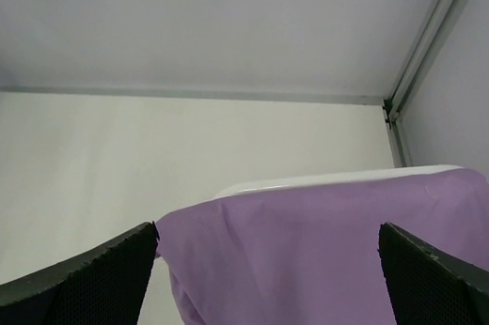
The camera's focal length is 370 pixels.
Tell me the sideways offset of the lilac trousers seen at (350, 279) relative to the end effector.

right: 6.1 cm

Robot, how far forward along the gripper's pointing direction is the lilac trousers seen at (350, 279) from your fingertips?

around 4.0 cm

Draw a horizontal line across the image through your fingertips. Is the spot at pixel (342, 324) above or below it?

below

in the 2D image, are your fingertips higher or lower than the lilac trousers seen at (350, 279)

higher

